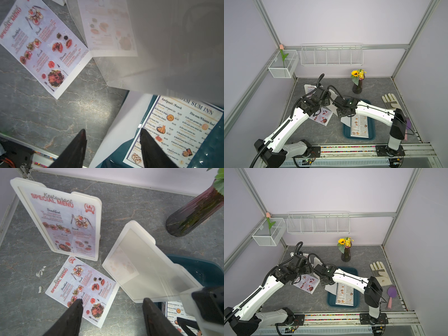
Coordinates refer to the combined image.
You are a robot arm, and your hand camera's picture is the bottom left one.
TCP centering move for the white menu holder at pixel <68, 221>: Left by 9.9 cm, up by 4.5 cm.
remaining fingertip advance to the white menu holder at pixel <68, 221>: 16.2 cm.
